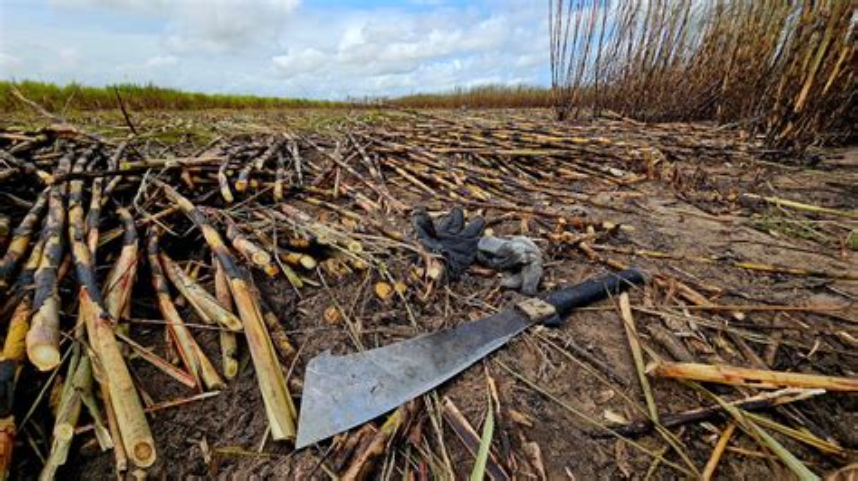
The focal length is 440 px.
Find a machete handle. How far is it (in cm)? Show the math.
Position in the image: (592, 292)
Endpoints: (552, 304), (641, 273)
Apparent size = sqrt((641 - 552)**2 + (304 - 273)**2) = 94 px
True size ~ 14.8 cm
Depth = focal length * true size / apparent size = 440 * 14.8 / 94 = 69.3 cm
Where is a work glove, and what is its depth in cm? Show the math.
Position in the image: (449, 237)
Endpoints: (415, 210), (475, 259)
Apparent size = sqrt((475 - 415)**2 + (259 - 210)**2) = 77 px
True size ~ 14.2 cm
Depth = focal length * true size / apparent size = 440 * 14.2 / 77 = 81.1 cm
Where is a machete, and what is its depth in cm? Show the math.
Position in the image: (426, 360)
Endpoints: (299, 418), (639, 273)
Apparent size = sqrt((639 - 299)**2 + (418 - 273)**2) = 370 px
True size ~ 45.4 cm
Depth = focal length * true size / apparent size = 440 * 45.4 / 370 = 54.0 cm
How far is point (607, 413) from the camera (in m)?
0.522
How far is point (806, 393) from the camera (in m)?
0.504
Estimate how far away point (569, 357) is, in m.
0.589
